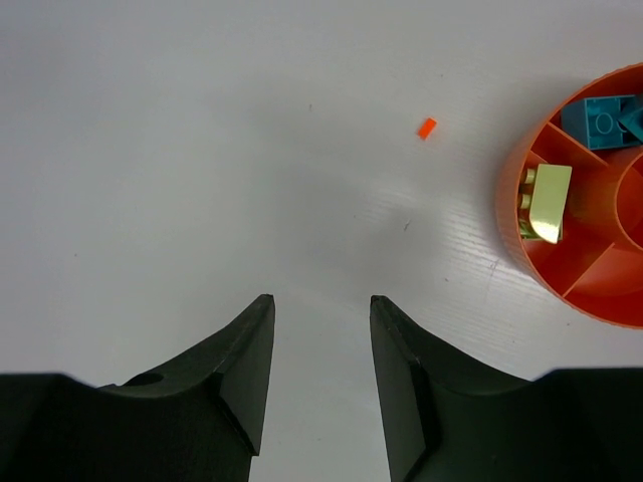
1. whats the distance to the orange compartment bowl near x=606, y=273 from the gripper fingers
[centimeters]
Estimated at 25 centimeters.
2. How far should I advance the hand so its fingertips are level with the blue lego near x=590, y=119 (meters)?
Approx. 0.14 meters.
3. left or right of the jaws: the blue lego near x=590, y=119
The blue lego near x=590, y=119? right.
